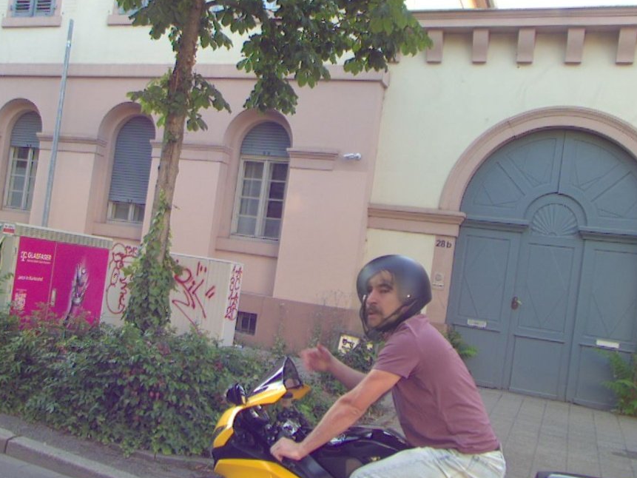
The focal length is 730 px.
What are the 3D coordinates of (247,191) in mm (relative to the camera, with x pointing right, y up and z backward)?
(-1315, 832, -13240)

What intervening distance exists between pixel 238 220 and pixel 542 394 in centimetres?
569

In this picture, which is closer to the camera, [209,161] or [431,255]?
[431,255]

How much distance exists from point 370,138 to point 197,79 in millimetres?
5392

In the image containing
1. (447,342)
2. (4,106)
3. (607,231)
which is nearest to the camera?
(447,342)

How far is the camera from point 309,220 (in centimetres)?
1198

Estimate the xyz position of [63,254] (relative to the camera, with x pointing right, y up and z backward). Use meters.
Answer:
(-2.86, -0.17, -7.89)

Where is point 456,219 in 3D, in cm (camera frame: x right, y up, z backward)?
(206, 29, -1155)

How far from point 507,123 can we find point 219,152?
15.4 ft

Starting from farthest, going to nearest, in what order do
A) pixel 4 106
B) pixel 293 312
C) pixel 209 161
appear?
pixel 4 106, pixel 209 161, pixel 293 312

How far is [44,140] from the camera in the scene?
45.3 feet

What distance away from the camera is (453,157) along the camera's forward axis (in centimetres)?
1174

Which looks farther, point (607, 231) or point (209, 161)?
point (209, 161)

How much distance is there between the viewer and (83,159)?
1347 cm

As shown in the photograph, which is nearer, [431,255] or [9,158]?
[431,255]

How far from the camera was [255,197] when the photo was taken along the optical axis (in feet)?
43.4

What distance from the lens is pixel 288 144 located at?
12710 millimetres

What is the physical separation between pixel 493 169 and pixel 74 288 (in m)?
6.76

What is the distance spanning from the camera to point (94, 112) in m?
13.5

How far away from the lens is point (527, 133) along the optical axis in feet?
38.0

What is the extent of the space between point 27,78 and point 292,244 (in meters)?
6.60

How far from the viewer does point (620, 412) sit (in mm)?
10588

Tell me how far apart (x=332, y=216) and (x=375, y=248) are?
868 millimetres
